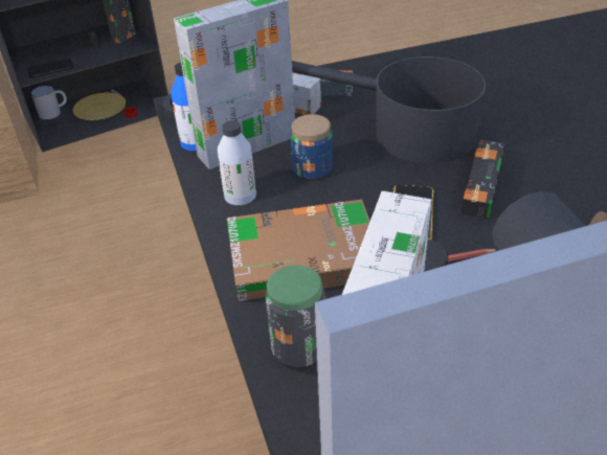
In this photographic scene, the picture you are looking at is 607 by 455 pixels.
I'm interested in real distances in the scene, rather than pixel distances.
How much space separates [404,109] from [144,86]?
1.855 metres

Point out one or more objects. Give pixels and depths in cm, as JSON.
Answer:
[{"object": "book", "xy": [296, 243], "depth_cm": 105.4}, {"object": "jar", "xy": [293, 314], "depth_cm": 84.4}, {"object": "box", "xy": [482, 179], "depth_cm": 115.7}]

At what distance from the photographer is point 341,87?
1433 millimetres

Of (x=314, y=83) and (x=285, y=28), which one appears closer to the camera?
(x=285, y=28)

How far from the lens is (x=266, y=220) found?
109.8 centimetres

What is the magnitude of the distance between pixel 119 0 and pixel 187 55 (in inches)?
59.21

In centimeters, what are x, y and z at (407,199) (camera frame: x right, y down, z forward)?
(11.2, -3.0, 72.9)

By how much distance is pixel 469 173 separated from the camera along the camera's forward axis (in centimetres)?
122.6

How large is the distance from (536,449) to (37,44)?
8.292ft

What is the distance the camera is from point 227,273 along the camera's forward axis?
1059 millimetres

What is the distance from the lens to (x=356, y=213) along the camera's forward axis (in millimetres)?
1100

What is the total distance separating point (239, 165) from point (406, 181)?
1.001ft

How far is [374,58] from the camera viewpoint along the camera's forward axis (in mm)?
1570

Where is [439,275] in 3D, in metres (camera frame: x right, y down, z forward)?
(0.065, 0.023, 0.328)

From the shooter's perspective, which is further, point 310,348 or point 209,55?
point 209,55

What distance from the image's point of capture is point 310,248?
3.423ft

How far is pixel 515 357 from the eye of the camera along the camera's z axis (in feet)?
1.211

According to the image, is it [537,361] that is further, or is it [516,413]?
[516,413]
